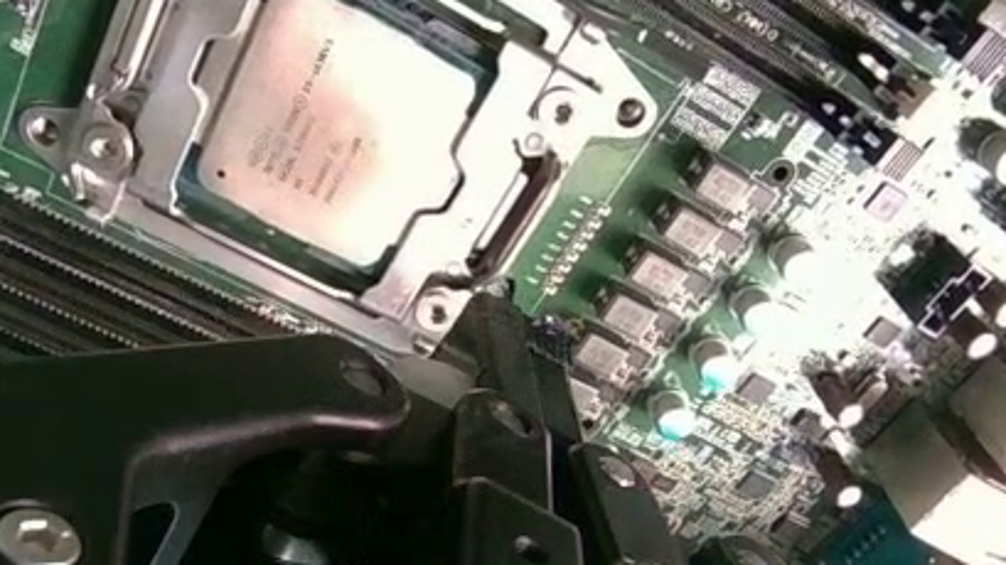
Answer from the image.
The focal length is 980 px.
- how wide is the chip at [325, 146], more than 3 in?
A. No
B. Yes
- A. No
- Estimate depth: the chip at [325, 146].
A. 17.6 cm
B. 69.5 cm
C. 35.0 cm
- A. 17.6 cm
